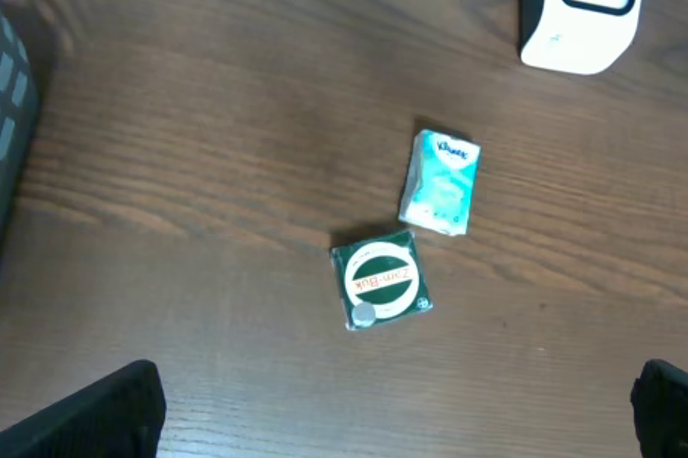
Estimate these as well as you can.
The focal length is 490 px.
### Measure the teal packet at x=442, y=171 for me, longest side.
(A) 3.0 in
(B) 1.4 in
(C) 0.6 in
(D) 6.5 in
(A) 3.0 in

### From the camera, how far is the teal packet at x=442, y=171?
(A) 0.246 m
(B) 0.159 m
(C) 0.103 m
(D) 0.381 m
(D) 0.381 m

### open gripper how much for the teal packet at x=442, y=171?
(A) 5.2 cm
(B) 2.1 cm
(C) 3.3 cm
(A) 5.2 cm

